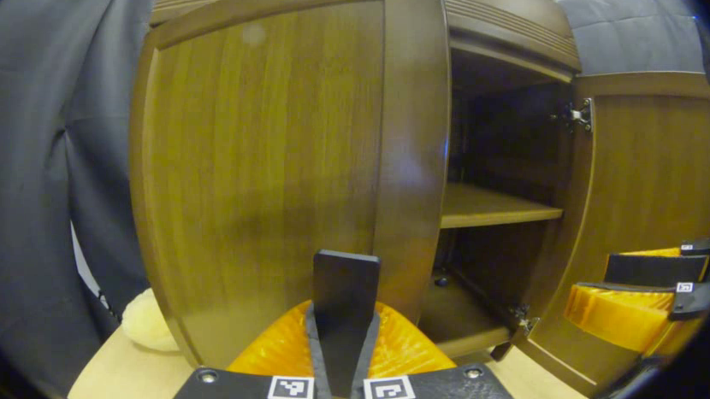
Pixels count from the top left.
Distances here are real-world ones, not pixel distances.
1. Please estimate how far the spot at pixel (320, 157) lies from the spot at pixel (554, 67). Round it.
Around 37 centimeters, point to point.
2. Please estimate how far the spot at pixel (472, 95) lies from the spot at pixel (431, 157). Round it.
Around 55 centimeters, point to point.
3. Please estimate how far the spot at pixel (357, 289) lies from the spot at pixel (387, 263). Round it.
Around 5 centimeters, point to point.
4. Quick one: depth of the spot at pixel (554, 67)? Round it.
Its depth is about 26 centimeters.
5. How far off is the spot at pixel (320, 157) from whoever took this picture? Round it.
About 16 centimeters.
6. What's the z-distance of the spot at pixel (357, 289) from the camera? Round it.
The camera is 11 centimeters from the spot at pixel (357, 289).
